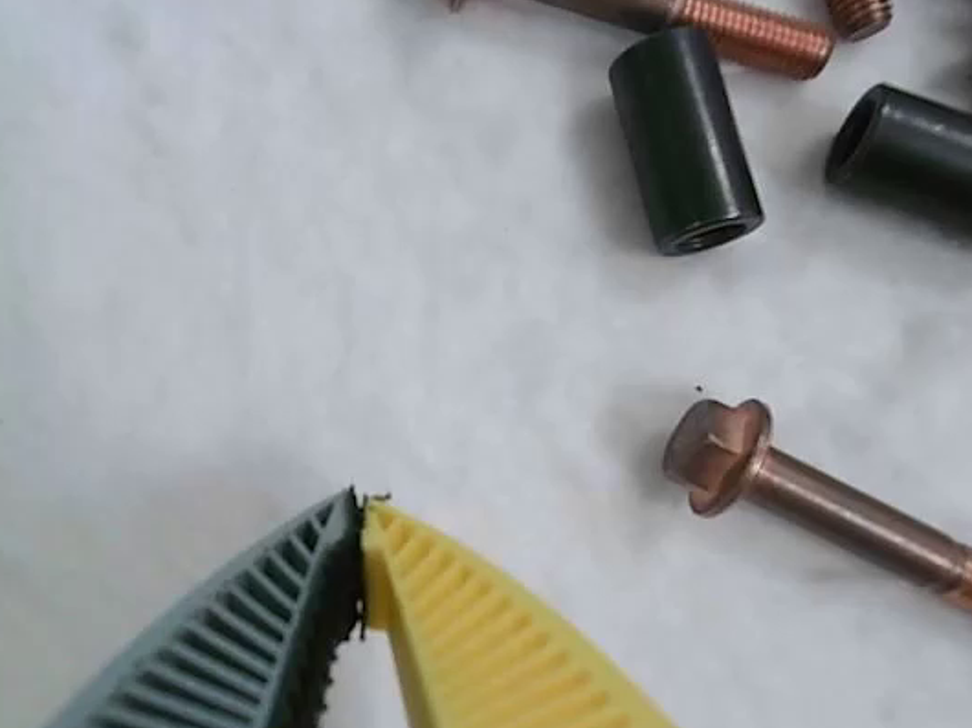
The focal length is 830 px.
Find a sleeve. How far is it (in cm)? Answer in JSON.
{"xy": [684, 140], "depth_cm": 13.0}
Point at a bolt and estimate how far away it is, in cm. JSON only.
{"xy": [828, 512], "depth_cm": 12.4}
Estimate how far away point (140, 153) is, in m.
0.15
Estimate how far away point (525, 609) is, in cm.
10.3
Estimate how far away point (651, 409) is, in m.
0.14
